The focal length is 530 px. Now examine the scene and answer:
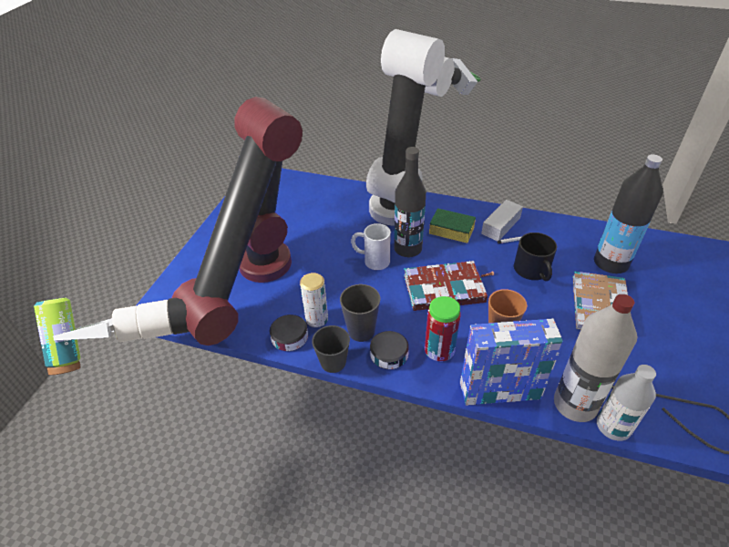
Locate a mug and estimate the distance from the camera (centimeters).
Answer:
(532, 263), 130.5 centimeters

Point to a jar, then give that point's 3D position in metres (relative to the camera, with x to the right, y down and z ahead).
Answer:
[53, 325], at (-0.627, 0.106, 1.077)

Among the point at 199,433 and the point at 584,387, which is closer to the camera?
the point at 584,387

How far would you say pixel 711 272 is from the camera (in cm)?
134.9

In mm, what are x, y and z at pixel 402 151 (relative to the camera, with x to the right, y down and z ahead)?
(98, -316, 1390)

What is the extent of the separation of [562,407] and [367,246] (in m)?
0.580

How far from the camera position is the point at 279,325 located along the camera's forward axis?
3.980 feet

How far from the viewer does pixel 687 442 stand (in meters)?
1.028

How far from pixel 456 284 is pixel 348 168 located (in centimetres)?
171.5

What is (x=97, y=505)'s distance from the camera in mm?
1628

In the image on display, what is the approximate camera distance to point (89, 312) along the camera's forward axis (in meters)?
2.188

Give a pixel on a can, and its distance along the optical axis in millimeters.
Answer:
[289, 333], 1196 millimeters

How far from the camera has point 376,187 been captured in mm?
1457

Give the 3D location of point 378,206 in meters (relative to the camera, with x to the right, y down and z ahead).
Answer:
(0.040, -0.190, 1.513)

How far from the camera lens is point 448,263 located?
135.8cm

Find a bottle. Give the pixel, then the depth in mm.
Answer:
[596,360], 931 mm

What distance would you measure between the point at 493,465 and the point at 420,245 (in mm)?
781

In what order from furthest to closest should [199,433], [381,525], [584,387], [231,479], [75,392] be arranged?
[75,392]
[199,433]
[231,479]
[381,525]
[584,387]

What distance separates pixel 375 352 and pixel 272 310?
0.296 metres

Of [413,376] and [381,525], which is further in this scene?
[381,525]

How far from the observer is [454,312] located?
3.545 feet
